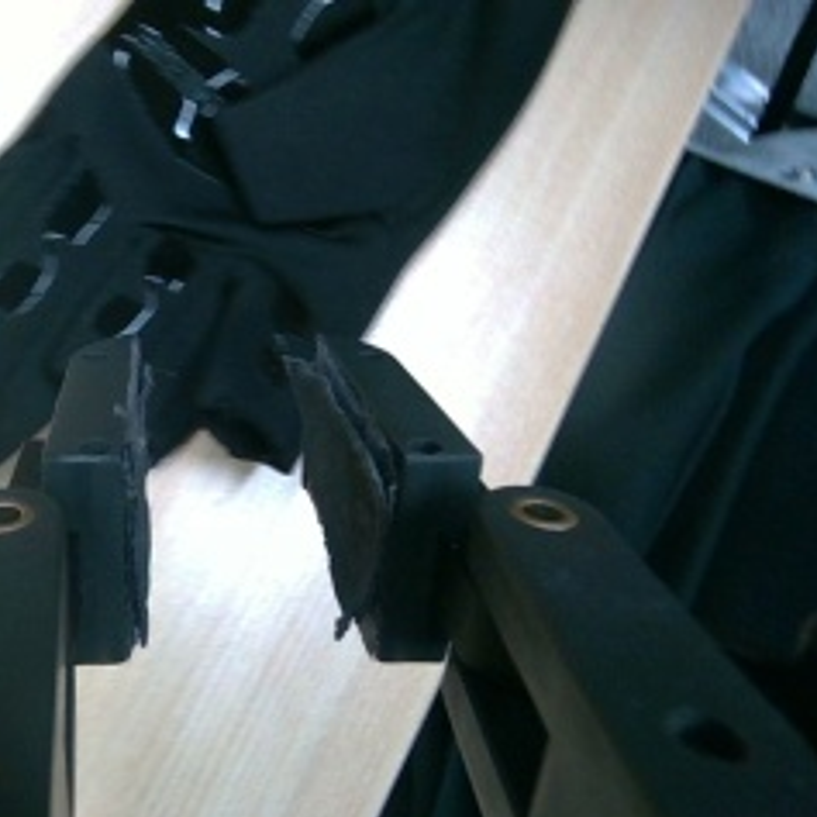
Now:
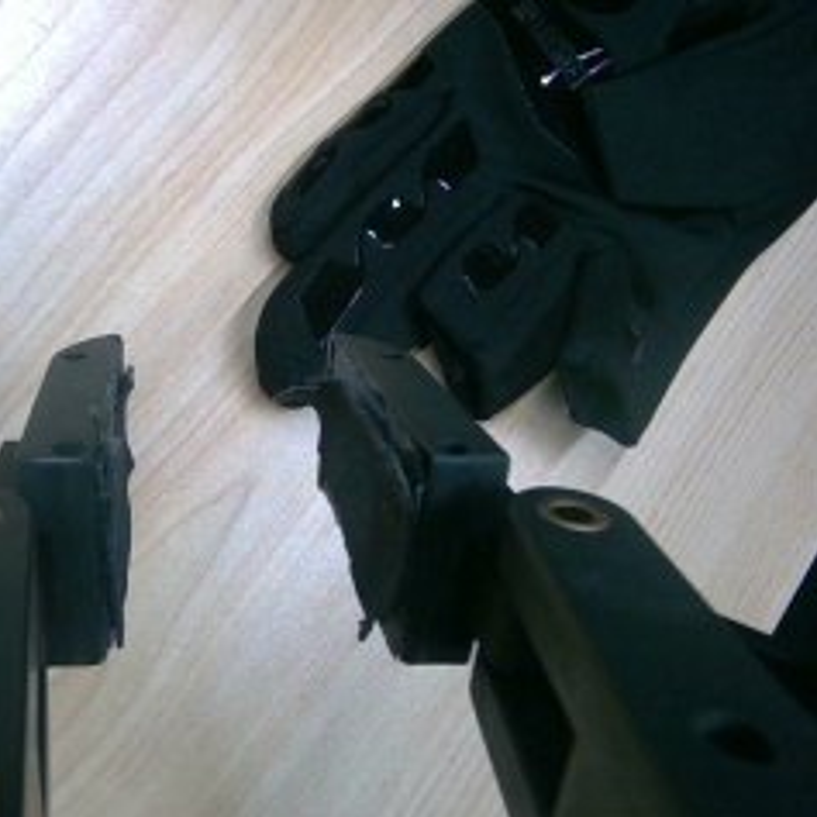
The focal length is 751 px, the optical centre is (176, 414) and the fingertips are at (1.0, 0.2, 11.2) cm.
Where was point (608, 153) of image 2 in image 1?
[245, 175]
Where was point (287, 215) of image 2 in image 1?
out of view
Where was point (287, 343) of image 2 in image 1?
out of view
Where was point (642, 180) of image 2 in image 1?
[285, 196]
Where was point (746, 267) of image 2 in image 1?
[403, 267]
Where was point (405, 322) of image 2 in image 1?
[44, 387]
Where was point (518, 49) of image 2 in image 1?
[143, 84]
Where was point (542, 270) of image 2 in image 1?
[184, 308]
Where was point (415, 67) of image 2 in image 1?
[40, 118]
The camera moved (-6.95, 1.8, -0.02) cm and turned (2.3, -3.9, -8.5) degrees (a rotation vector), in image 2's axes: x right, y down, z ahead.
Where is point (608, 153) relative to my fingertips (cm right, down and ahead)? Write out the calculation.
Match in image 1: (245, 175)
Lens distortion: small
Corrected for the turn = (245, 175) rotated by (-2.3, 3.9, 8.5) degrees = (328, 222)
Shift in x = 328 − 608 = -280 px
Pixels from centre = 328 − 176 = 152 px
Depth = (focal length × move right − pixels from centre × move ahead) / shift = (751 × (-6.95) − 152 × (-0.02)) / (-280) = (-5219.45 − (-3.04)) / (-280) = -5216.41 / (-280) = 18.6 cm
Right of the camera = (x − centre x) × depth / focal length = (608 − 176) × 18.6 / 751 = 10.7 cm
Down from the camera = (y − centre y) × depth / focal length = (153 − 414) × 18.6 / 751 = -6.5 cm
Offset = (right, down, depth) − fingertips = (10.7, -6.5, 18.6) − (1.0, 0.2, 11.2) = (9.7, -6.7, 7.4) cm
Would the fingertips close on that exact spot? no
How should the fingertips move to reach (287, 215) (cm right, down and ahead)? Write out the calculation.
Match in image 1: out of view, so can't triangulate
Estimated depth ≈ 17.3 cm
Right of the camera = (x − centre x) × depth / focal length = (287 − 176) × 17.3 / 751 = 2.6 cm
Down from the camera = (y − centre y) × depth / focal length = (215 − 414) × 17.3 / 751 = -4.6 cm
Offset = (right, down, depth) − fingertips = (2.6, -4.6, 17.3) − (1.0, 0.2, 11.2) = (1.6, -4.8, 6.1) cm
Would the fingertips close on that exact spot? no
